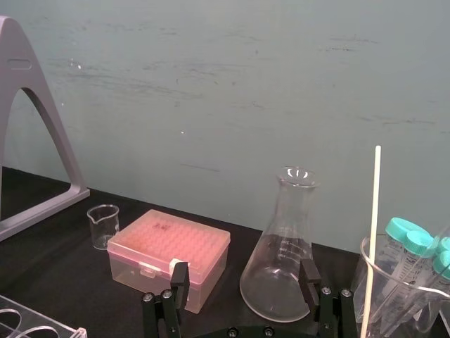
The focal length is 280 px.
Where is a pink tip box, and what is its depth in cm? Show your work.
Location: (159, 239)
Endpoints: (116, 234), (219, 275)
Span in the image = sqrt((219 - 116)^2 + (275 - 234)^2) = 111 px
Physical span ≈ 12.6 cm
Depth = focal length * physical span / span in the image = 280 * 12.6 / 111 = 31.8 cm
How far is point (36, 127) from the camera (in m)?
0.878
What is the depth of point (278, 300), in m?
0.302
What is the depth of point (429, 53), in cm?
49.9
